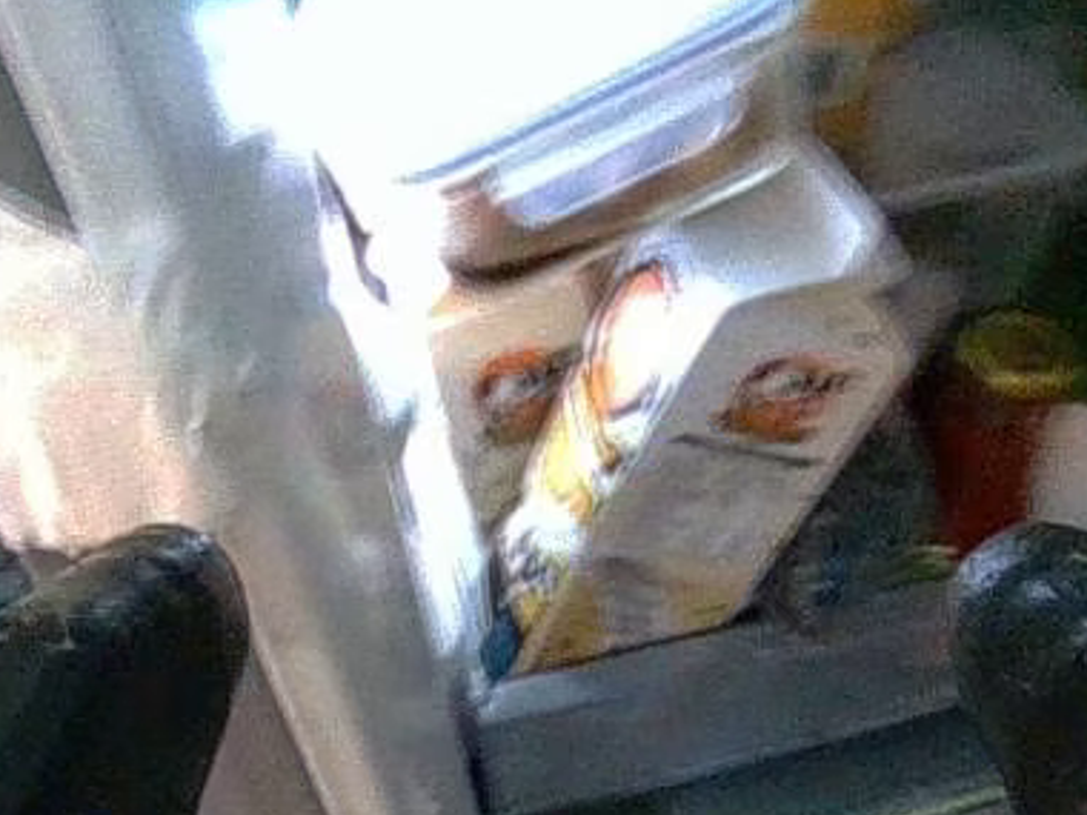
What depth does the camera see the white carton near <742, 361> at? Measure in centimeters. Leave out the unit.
33.0
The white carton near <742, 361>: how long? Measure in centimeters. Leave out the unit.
19.3
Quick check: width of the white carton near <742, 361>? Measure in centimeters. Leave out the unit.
8.9
